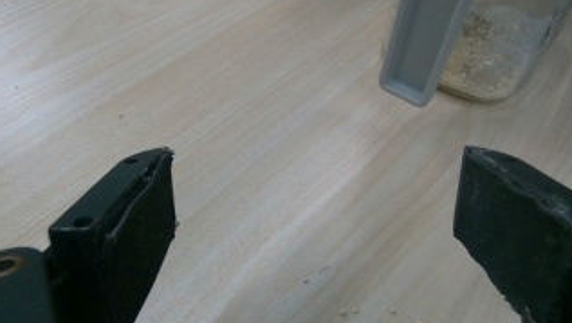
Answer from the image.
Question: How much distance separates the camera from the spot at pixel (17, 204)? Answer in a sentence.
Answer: I'd say 15.8 centimetres.

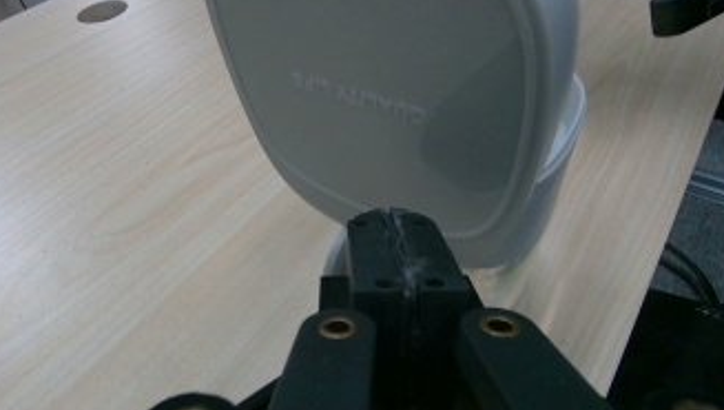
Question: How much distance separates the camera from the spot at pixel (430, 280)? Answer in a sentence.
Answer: I'd say 8.1 centimetres.

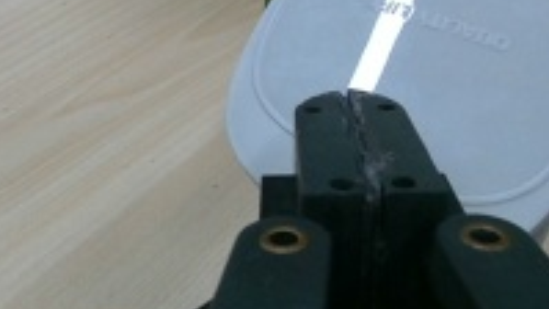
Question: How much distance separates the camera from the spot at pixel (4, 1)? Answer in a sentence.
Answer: I'd say 36.6 centimetres.

